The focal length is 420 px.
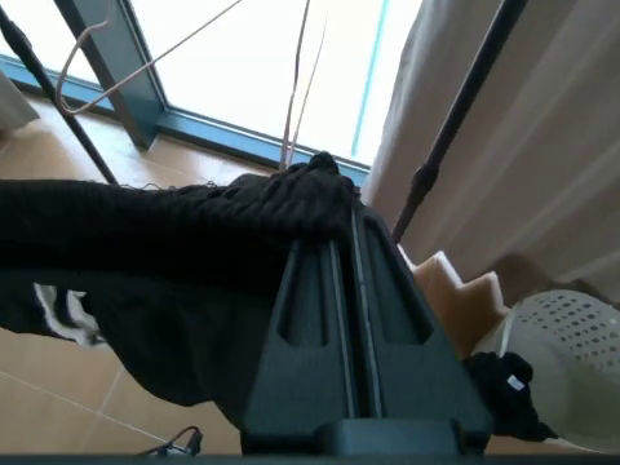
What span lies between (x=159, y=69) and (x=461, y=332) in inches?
54.47

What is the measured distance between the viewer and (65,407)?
1.217 meters

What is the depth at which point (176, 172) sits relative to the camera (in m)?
1.598

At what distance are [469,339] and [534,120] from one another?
2.726 feet

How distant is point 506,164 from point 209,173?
1.104 meters

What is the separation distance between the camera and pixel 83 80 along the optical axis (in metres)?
1.737

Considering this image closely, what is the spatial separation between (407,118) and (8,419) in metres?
1.374

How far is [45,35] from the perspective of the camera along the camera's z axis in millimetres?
1488

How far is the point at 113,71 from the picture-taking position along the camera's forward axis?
1.308 metres

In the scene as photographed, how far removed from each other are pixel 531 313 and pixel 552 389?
1.065 feet

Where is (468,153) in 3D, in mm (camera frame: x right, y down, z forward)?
(317, -160, 835)

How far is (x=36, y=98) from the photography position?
1724mm

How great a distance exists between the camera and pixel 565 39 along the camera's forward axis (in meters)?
0.568

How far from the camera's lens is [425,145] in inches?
33.11

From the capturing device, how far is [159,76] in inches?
60.34

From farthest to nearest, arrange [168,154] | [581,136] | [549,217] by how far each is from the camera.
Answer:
1. [168,154]
2. [549,217]
3. [581,136]

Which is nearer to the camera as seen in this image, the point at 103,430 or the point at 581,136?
the point at 581,136

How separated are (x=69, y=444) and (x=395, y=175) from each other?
1167 mm

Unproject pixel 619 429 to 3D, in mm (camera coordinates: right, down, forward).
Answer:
(764, 487, 1023)

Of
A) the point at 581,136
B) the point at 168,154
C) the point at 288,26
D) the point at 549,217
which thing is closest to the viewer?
the point at 581,136

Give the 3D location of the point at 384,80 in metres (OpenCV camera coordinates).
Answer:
(0.213, -0.436, 1.194)

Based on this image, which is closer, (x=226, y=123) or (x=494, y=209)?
(x=494, y=209)

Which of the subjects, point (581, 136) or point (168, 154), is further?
point (168, 154)
